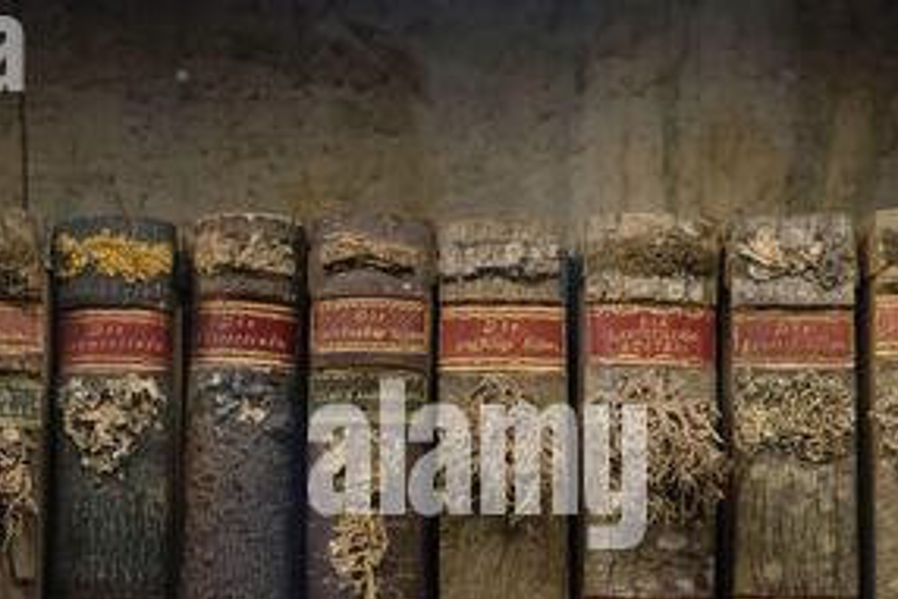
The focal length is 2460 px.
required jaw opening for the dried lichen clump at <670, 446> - 4.1 centimeters
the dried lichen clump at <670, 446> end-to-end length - 5.8 centimeters
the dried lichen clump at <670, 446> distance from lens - 87.1 centimeters
